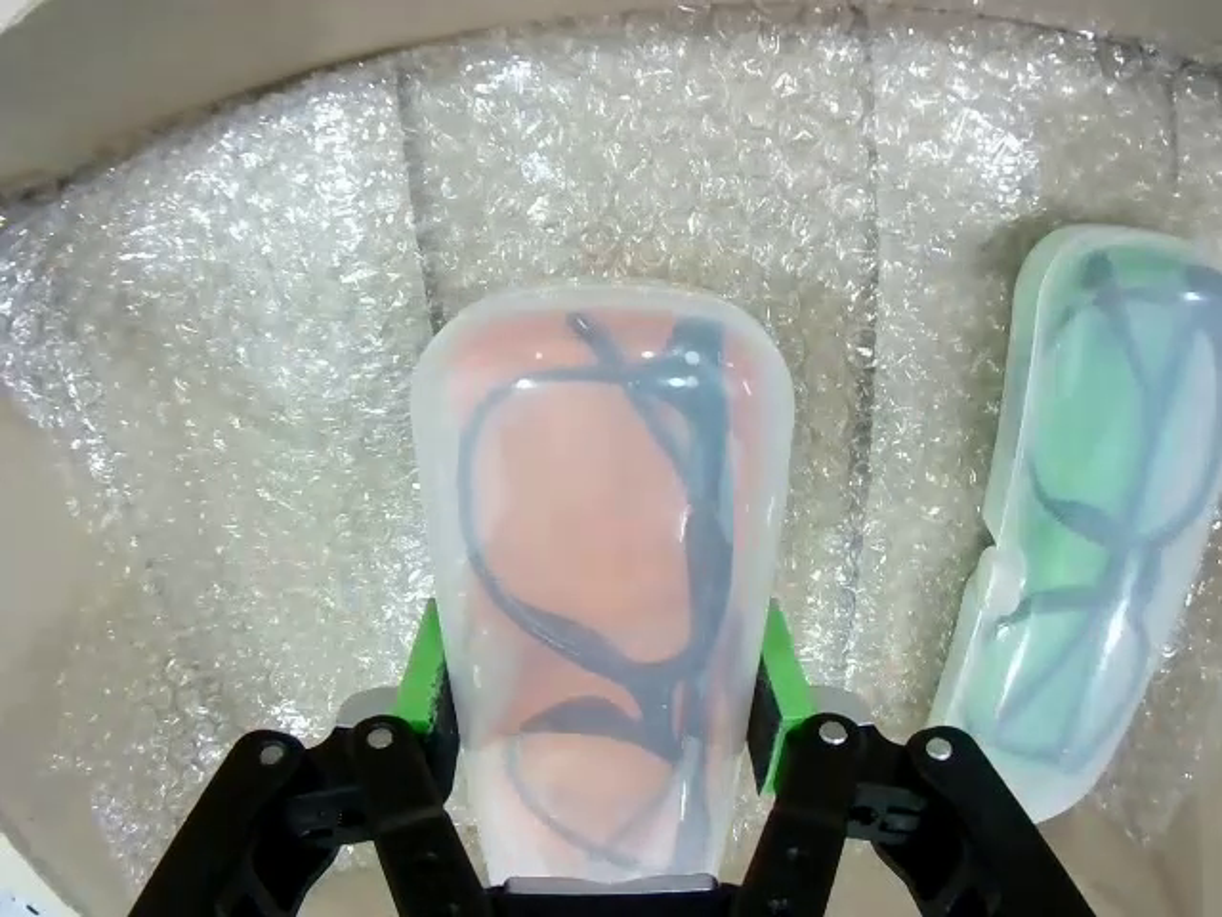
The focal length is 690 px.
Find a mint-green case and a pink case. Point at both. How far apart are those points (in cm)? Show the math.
Mint-green case: at (1098, 497), depth ≈ 12.6 cm
Pink case: at (594, 575), depth ≈ 11.2 cm
Gap in the image plane ≈ 11.2 cm
Depth gap = 12.6 − 11.2 = 1.4 cm
Straight-line distance = √(gap in the image plane² + depth gap²) = √(11.2² + 1.4²) = 11.3 cm
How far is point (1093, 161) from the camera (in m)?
0.115
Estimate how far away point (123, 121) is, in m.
0.112
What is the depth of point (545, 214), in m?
0.137
